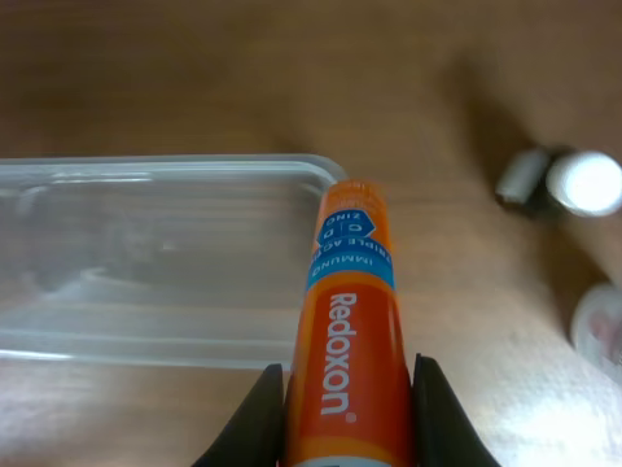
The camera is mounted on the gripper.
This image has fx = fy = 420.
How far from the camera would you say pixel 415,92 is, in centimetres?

The camera is 32.9 cm from pixel 415,92.

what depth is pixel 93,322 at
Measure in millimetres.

Pixel 93,322 sits about 392 mm away.

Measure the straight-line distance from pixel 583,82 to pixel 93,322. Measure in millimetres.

Close to 459 mm.

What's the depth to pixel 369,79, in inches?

The depth is 13.1 in.

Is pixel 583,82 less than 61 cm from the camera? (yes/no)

yes

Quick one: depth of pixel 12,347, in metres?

The depth is 0.407 m.

